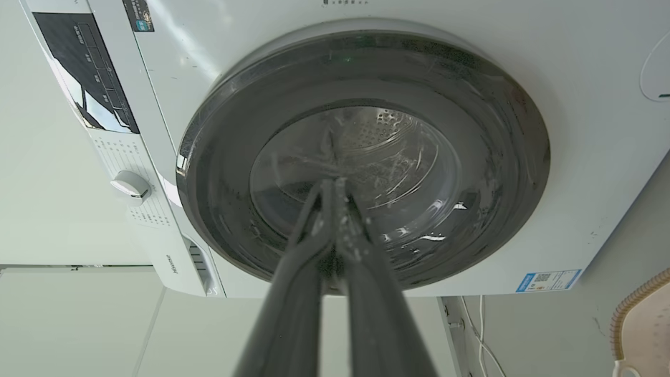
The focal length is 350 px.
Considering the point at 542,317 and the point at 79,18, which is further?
the point at 542,317

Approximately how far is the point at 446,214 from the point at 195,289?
1.578ft

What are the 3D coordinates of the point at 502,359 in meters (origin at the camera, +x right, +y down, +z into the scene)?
(0.499, 0.509, 1.071)

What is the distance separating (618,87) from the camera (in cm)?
43.5

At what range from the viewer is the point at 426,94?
0.378 meters

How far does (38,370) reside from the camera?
4.170ft

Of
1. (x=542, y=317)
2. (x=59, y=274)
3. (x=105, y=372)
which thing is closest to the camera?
(x=542, y=317)

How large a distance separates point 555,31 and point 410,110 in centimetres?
18.4

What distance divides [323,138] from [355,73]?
5.85 inches

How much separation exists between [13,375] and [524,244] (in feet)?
5.755

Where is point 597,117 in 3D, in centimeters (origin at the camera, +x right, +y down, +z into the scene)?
(34.8, -9.5, 46.1)

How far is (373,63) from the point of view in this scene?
0.348 m

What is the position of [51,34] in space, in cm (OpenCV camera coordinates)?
(-33.6, -18.2, 39.2)

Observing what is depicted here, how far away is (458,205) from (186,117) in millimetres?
399

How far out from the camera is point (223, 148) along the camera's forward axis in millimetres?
414

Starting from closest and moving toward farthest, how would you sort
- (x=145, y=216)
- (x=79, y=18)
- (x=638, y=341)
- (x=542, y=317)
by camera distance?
1. (x=79, y=18)
2. (x=638, y=341)
3. (x=145, y=216)
4. (x=542, y=317)

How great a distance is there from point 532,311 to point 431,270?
492 mm

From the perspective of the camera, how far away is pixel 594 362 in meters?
0.697

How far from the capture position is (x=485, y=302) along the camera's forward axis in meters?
1.171

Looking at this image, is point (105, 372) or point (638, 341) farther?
point (105, 372)

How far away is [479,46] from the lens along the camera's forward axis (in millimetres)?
388

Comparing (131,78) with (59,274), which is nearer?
(131,78)

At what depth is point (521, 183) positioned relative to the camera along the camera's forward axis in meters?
0.465
